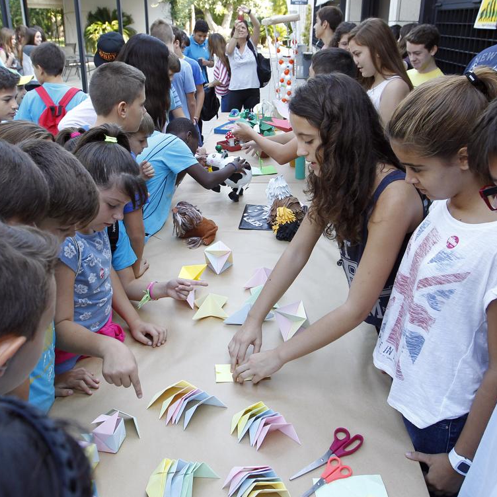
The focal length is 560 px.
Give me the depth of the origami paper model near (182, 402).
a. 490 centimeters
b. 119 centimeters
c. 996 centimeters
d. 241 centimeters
b
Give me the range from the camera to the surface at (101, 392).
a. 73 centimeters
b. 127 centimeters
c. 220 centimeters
b
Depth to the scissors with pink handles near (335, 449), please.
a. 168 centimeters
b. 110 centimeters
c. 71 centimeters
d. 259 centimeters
b
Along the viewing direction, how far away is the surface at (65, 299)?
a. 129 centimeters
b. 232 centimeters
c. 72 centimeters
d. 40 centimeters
a
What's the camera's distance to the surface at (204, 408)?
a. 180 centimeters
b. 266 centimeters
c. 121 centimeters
c
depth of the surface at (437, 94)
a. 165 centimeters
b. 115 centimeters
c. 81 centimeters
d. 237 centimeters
b
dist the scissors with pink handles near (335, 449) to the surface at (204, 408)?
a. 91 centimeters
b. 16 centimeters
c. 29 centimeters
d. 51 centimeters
c
